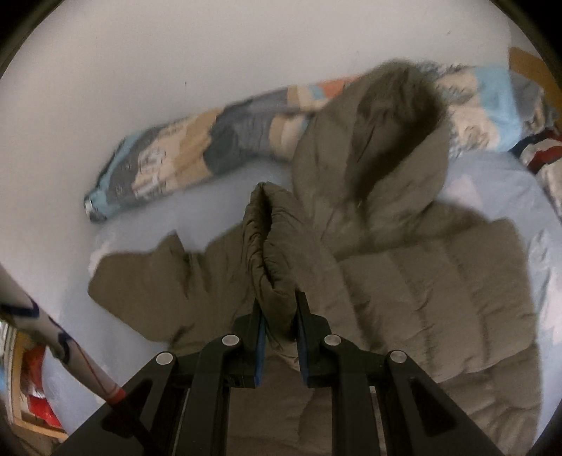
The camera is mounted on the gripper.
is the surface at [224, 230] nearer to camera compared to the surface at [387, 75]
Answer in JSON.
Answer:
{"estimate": false}
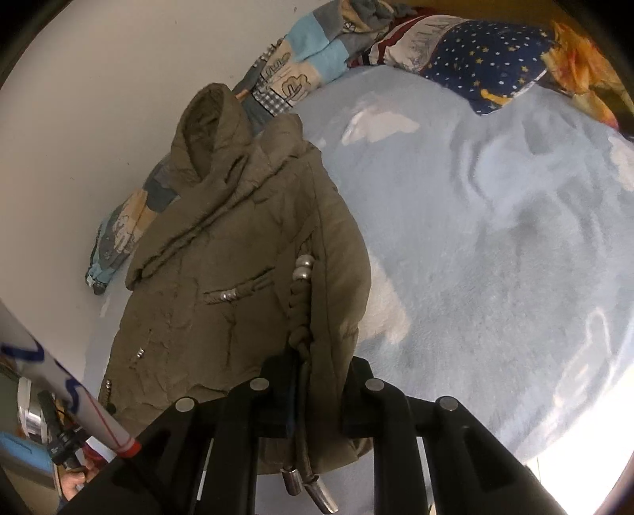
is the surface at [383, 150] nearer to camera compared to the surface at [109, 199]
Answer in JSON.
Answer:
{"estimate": true}
